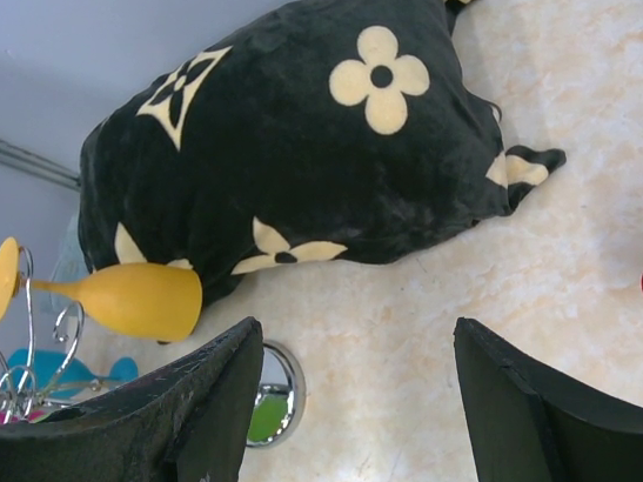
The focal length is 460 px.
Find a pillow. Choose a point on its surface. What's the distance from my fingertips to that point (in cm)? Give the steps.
Where the fingertips would meet: pixel (360, 326), depth ≈ 14.9 cm
Pillow: pixel (323, 135), depth ≈ 47.1 cm
Ahead = object depth − fingertip depth = 47.1 − 14.9 = 32.2 cm
Right of the fingertips ≈ -4.6 cm
Down from the fingertips ≈ -15.1 cm
Total distance = √(ahead² + right² + down²) = √(32.2² + (-4.6)² + (-15.1)²) = 35.9 cm
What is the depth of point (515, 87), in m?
0.587
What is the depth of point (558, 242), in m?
0.522
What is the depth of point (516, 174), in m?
0.526
